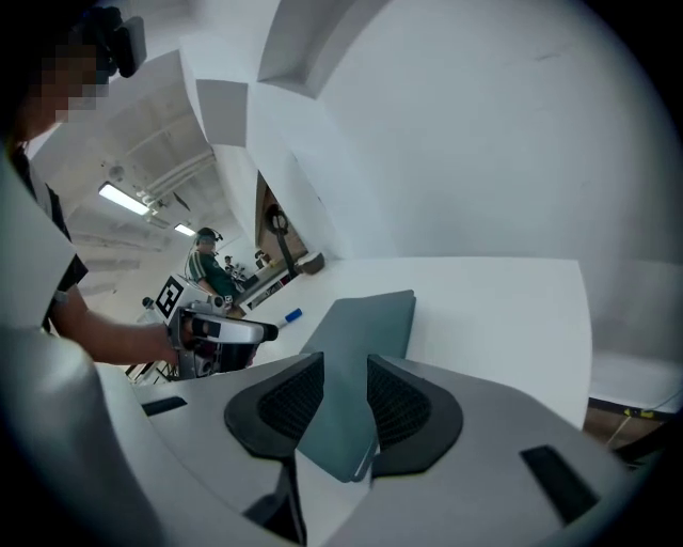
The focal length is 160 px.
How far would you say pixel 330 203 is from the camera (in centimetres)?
45.3

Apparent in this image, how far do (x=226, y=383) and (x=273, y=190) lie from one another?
0.856m

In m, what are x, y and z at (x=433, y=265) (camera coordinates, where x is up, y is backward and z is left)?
(0.016, -0.269, -0.165)

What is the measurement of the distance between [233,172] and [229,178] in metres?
0.475

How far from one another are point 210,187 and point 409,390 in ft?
14.680

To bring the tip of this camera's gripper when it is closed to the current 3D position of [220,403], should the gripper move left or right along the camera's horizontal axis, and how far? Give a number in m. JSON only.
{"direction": "left", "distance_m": 0.041}

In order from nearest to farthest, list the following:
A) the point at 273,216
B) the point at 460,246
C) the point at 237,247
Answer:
the point at 460,246 < the point at 273,216 < the point at 237,247

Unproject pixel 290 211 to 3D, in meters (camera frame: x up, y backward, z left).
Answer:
(0.294, -0.702, 0.241)

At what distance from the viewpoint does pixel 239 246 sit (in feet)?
14.870

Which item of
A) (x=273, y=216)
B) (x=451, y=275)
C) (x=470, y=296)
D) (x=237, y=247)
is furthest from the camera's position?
(x=237, y=247)

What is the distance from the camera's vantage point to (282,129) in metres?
0.371

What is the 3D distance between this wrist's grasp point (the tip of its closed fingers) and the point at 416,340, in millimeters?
113

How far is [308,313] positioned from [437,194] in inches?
13.60

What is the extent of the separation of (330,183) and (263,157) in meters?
0.440

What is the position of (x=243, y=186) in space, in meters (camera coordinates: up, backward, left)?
(0.902, -1.386, 1.015)

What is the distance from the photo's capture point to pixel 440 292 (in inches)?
8.26

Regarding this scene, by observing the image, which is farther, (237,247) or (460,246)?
(237,247)

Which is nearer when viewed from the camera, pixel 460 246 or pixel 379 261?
pixel 460 246

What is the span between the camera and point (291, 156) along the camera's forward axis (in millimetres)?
415

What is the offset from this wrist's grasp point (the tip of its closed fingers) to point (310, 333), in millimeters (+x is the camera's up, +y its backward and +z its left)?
(-57, -180, 54)

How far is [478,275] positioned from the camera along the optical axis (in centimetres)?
19.0

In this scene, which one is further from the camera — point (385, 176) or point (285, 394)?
point (385, 176)

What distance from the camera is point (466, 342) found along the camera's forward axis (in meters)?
0.131

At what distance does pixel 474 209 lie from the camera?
7.78 inches

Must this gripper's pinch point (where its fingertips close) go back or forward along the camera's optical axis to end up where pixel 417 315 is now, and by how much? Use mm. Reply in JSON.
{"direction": "forward", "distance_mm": 91}

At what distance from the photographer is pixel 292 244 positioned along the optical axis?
1727 millimetres

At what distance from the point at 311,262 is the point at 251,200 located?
1.426 metres
